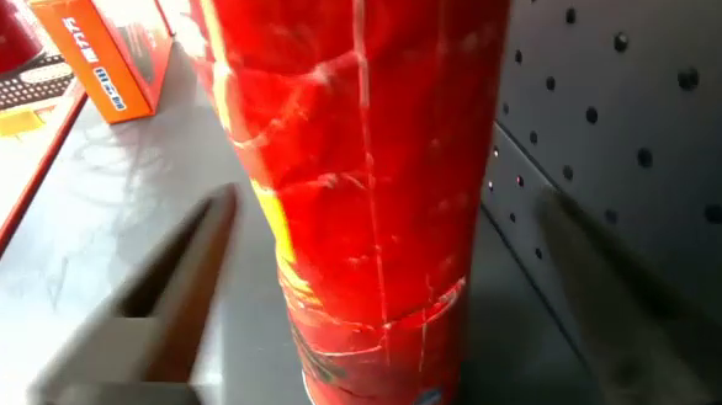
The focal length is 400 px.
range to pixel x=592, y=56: 12.9 cm
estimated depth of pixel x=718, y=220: 10.2 cm
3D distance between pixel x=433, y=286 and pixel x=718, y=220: 7.7 cm
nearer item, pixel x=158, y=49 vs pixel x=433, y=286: pixel x=433, y=286
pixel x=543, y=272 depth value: 18.6 cm
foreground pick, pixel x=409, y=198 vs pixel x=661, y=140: pixel x=409, y=198
